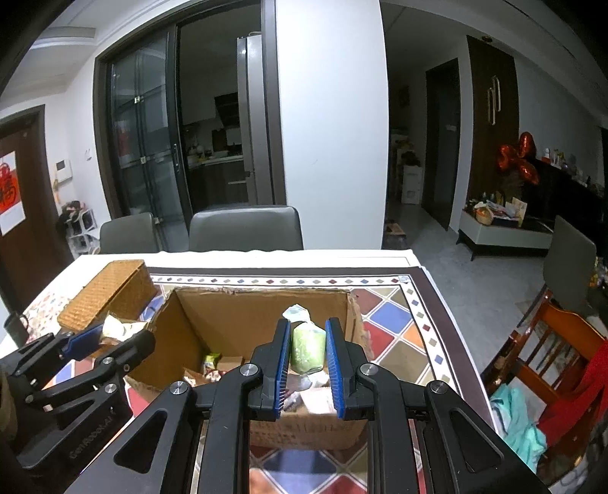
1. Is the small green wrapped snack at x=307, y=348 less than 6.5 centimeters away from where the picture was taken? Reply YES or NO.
NO.
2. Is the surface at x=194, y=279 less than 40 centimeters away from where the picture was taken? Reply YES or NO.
NO.
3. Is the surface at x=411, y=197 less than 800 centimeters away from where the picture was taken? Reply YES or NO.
YES.
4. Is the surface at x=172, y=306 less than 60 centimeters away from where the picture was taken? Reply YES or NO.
YES.
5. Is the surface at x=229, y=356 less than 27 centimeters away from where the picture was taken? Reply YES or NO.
NO.
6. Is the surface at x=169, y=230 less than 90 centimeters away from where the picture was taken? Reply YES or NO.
NO.
